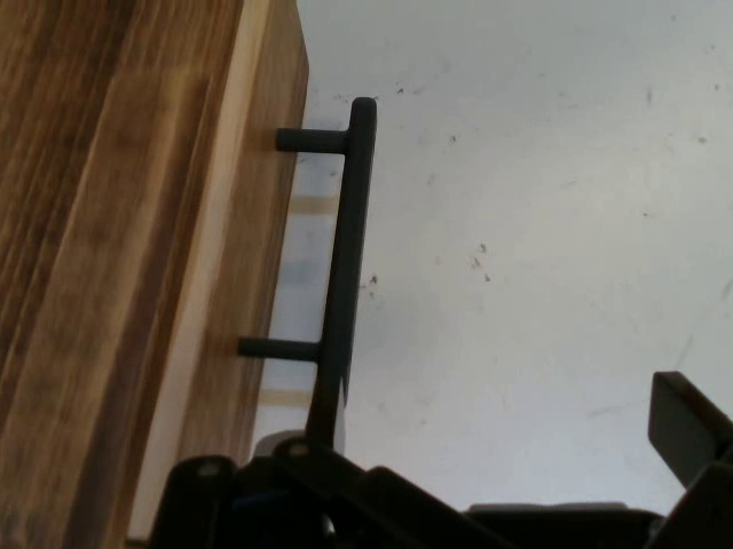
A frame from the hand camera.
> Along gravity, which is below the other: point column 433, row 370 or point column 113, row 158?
Point column 433, row 370.
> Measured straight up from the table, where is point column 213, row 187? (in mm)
~127 millimetres.
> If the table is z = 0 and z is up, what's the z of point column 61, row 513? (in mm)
~136 millimetres.
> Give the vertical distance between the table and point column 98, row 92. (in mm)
~141 millimetres.
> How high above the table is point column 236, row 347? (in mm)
~70 millimetres.
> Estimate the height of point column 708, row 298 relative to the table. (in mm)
~0 millimetres.
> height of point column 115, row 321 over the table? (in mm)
~137 millimetres.
